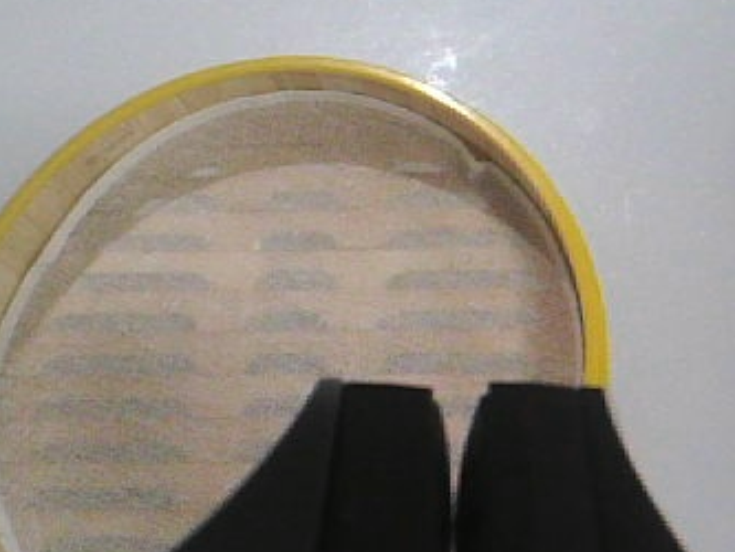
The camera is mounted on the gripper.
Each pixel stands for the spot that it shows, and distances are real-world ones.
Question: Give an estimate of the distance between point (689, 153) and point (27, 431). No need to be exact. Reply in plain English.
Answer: roughly 0.27 meters

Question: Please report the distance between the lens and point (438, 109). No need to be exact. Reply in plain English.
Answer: Approximately 0.39 meters.

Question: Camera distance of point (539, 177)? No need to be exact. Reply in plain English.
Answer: Approximately 0.36 meters.

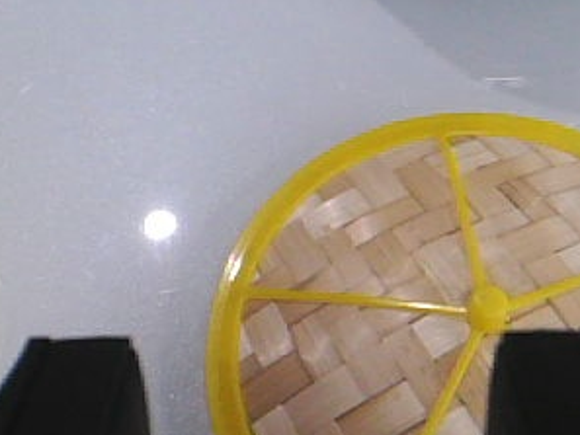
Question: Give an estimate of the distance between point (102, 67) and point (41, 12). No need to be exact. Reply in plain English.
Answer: roughly 0.05 meters

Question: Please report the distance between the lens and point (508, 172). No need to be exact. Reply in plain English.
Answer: Approximately 0.42 meters.

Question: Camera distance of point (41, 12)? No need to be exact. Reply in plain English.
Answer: Approximately 0.52 meters.

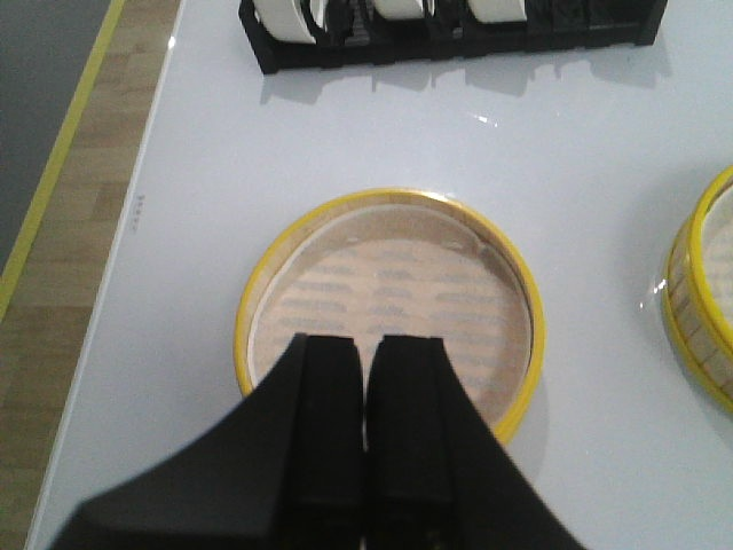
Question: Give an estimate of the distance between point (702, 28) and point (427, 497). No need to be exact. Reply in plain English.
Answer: roughly 0.63 meters

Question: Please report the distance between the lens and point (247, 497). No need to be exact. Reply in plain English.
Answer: Approximately 0.07 meters.

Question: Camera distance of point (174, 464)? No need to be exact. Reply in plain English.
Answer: Approximately 0.07 meters.

